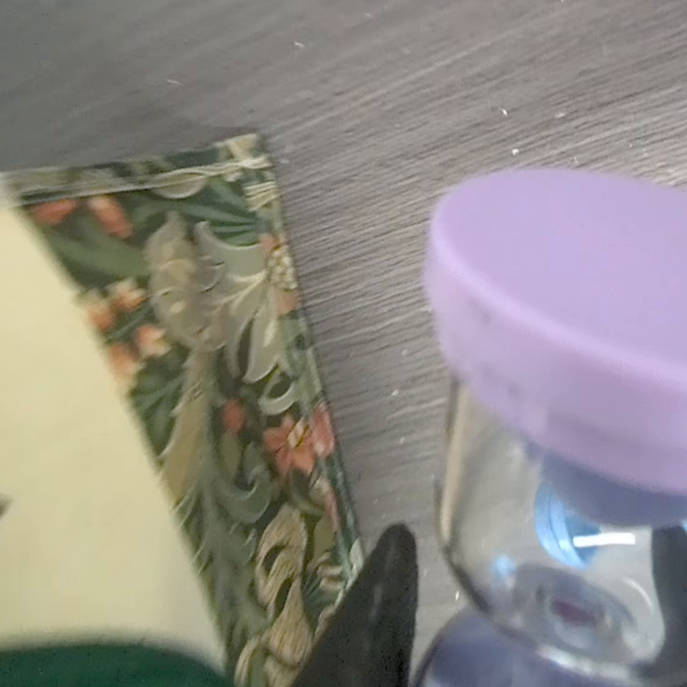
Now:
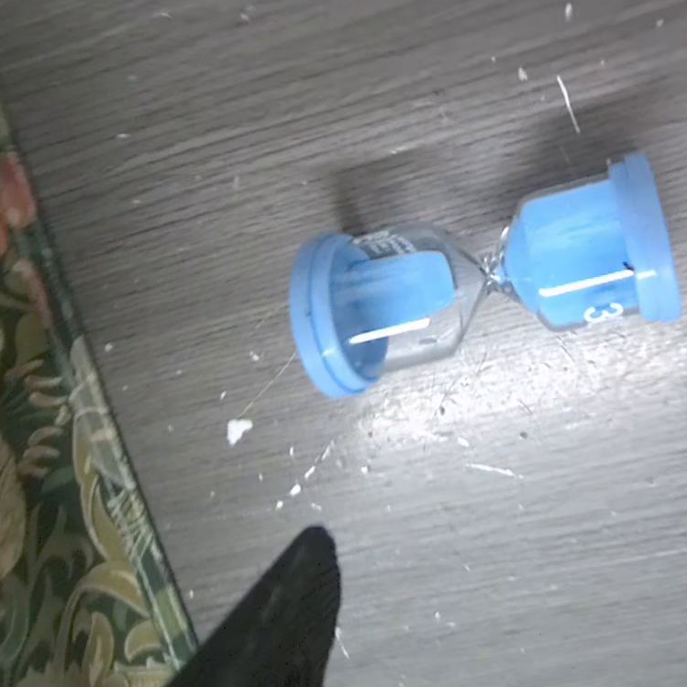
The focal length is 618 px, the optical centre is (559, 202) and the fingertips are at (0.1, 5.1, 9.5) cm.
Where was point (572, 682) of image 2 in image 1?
out of view
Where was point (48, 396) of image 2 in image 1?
[332, 582]
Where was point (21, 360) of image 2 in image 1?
[316, 554]
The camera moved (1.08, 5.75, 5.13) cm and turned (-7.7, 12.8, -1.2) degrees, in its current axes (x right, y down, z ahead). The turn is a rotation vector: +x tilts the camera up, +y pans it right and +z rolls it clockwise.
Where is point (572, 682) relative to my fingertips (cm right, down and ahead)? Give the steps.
Same point in image 1: out of view, so can't triangulate
Depth ≈ 23.4 cm
Right of the camera ≈ 0.5 cm
Down from the camera ≈ 17.0 cm
Offset = (right, down, depth) - fingertips = (0.5, 17.0, 23.4) - (0.1, 5.1, 9.5) = (0.4, 11.9, 13.9) cm
Between the fingers? no
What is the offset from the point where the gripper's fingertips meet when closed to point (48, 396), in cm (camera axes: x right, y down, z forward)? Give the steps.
Same point in image 1: (332, 582)
Lens distortion: small
Without the rotation = (332, 582) rotated by (7.7, -12.8, 1.2) degrees = (175, 504)
Parallax in x = 175 - 48 = 127 px
Pixels from centre = 175 - 559 = -384 px
Depth = (focal length × move right - pixels from centre × move ahead) / parallax = (618 × 1.08 - (-384) × 5.13) / 127 = (667.44 - (-1969.92)) / 127 = 2637.36 / 127 = 20.8 cm
Right of the camera ≈ -17.2 cm
Down from the camera ≈ 6.1 cm
Offset = (right, down, depth) - fingertips = (-17.2, 6.1, 20.8) - (0.1, 5.1, 9.5) = (-17.3, 1.0, 11.3) cm
Between the fingers? no
